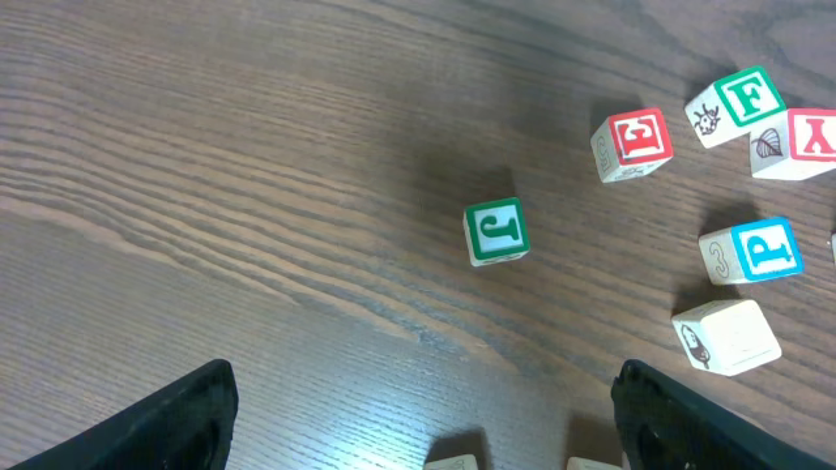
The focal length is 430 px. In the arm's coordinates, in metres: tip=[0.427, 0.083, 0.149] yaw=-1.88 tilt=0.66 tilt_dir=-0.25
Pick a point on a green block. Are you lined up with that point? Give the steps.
Green block: at (494, 219)
Spot straight below the gripper: (430, 347)
Error right in the picture ≈ 0.035 m
Error up in the picture ≈ 0.068 m
Picture right, in the arm's axes = (cos(yaw), sin(yaw)) = (cos(-1.88), sin(-1.88)) = (-0.304, -0.953)
Picture up, in the arm's axes = (-sin(yaw), cos(yaw)) = (0.953, -0.304)
Move = error right * picture right + error up * picture up = 0.035 * (-0.304, -0.953) + 0.068 * (0.953, -0.304) = (0.054, -0.054) m
Target = tip + move = (0.427, 0.083) + (0.054, -0.054) = (0.481, 0.029) m
Length of the move = sqrt(0.054^2 + (-0.054)^2) = 0.076 m
Lined up (within 0.02 m)? 0.076 >= 0.02, so no
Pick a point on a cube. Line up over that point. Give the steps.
Cube: at (631, 139)
Spot straight below the gripper: (430, 347)
Error right in the picture ≈ 0.112 m
Error up in the picture ≈ 0.113 m
Picture right, in the arm's axes = (cos(yaw), sin(yaw)) = (cos(-1.88), sin(-1.88)) = (-0.304, -0.953)
Picture up, in the arm's axes = (-sin(yaw), cos(yaw)) = (0.953, -0.304)
Move = error right * picture right + error up * picture up = 0.112 * (-0.304, -0.953) + 0.113 * (0.953, -0.304) = (0.074, -0.141) m
Target = tip + move = (0.427, 0.083) + (0.074, -0.141) = (0.501, -0.058) m
Length of the move = sqrt(0.074^2 + (-0.141)^2) = 0.159 m
Already lined up (within 0.02 m)? 0.159 >= 0.02, so no
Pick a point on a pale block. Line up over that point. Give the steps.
Pale block: at (793, 137)
Spot straight below the gripper: (430, 347)
Error right in the picture ≈ 0.196 m
Error up in the picture ≈ 0.112 m
Picture right, in the arm's axes = (cos(yaw), sin(yaw)) = (cos(-1.88), sin(-1.88)) = (-0.304, -0.953)
Picture up, in the arm's axes = (-sin(yaw), cos(yaw)) = (0.953, -0.304)
Move = error right * picture right + error up * picture up = 0.196 * (-0.304, -0.953) + 0.112 * (0.953, -0.304) = (0.047, -0.221) m
Target = tip + move = (0.427, 0.083) + (0.047, -0.221) = (0.474, -0.138) m
Length of the move = sqrt(0.047^2 + (-0.221)^2) = 0.226 m
Already lined up (within 0.02 m)? 0.226 >= 0.02, so no
